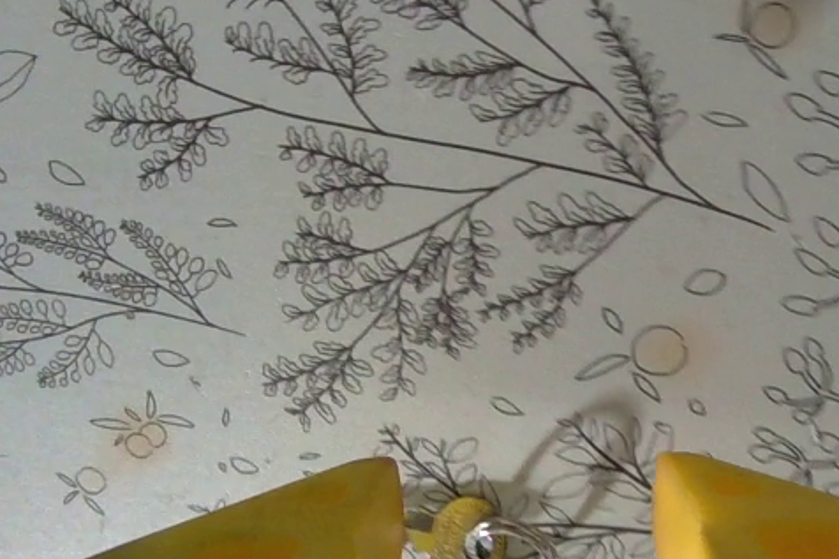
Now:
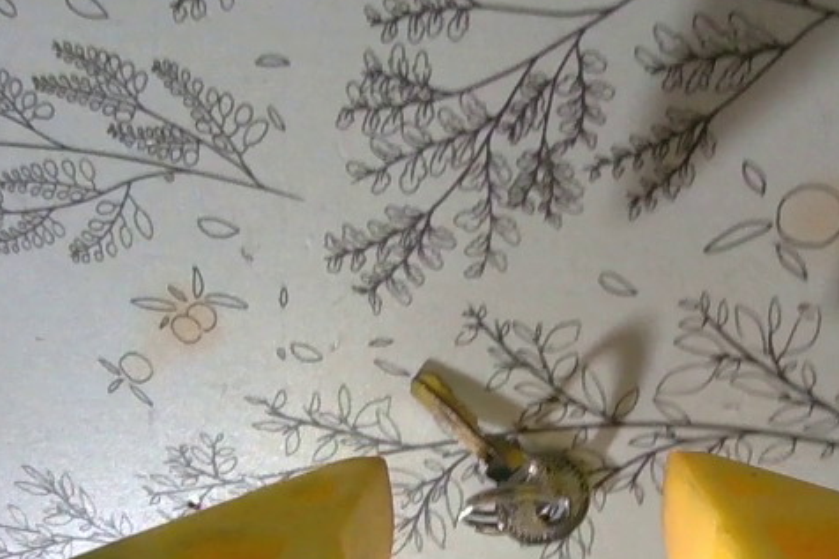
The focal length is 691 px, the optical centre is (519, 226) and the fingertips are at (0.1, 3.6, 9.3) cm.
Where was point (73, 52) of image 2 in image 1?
[53, 211]
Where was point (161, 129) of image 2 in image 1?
[125, 276]
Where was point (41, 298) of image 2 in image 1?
[8, 420]
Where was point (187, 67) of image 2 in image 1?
[150, 226]
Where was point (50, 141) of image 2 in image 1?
[27, 284]
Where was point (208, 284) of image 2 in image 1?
[160, 406]
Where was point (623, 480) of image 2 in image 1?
out of view
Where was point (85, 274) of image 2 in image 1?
[50, 397]
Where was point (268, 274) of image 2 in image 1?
[213, 397]
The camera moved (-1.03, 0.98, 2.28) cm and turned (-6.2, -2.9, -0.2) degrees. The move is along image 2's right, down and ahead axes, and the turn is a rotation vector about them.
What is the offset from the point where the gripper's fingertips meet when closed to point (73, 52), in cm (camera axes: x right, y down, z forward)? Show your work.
Same point in image 1: (53, 211)
Lens distortion: small
Corrected for the turn = (53, 211) rotated by (6.2, 2.9, 0.2) degrees = (99, 136)
Parallax in y = 136 - 52 = 84 px
Pixels from centre = 136 - 226 = -90 px
Depth = (focal length · move down - pixels from centre · move ahead) / parallax = (691 · 0.98 - (-90) · 2.28) / 84 = (677.18 - (-205.2)) / 84 = 882.38 / 84 = 10.5 cm
Right of the camera = (x - centre x) · depth / focal length = (73 - 519) · 10.5 / 691 = -6.8 cm
Down from the camera = (y - centre y) · depth / focal length = (52 - 226) · 10.5 / 691 = -2.6 cm
From the fingertips = (right, down, depth) - fingertips = (-6.8, -2.6, 10.5) - (0.1, 3.6, 9.3) = (-6.9, -6.2, 1.2) cm
Would closing now pinch that exact spot? no
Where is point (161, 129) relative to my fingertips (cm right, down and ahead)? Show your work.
Same point in image 1: (125, 276)
Lens distortion: small
Corrected for the turn = (125, 276) rotated by (6.2, 2.9, 0.2) degrees = (171, 200)
Parallax in y = 200 - 129 = 71 px
Pixels from centre = 200 - 226 = -26 px
Depth = (focal length · move down - pixels from centre · move ahead) / parallax = (691 · 0.98 - (-26) · 2.28) / 71 = (677.18 - (-59.28)) / 71 = 736.46 / 71 = 10.4 cm
Right of the camera = (x - centre x) · depth / focal length = (161 - 519) · 10.4 / 691 = -5.4 cm
Down from the camera = (y - centre y) · depth / focal length = (129 - 226) · 10.4 / 691 = -1.5 cm
From the fingertips = (right, down, depth) - fingertips = (-5.4, -1.5, 10.4) - (0.1, 3.6, 9.3) = (-5.5, -5.1, 1.1) cm
Would closing now pinch that exact spot? no
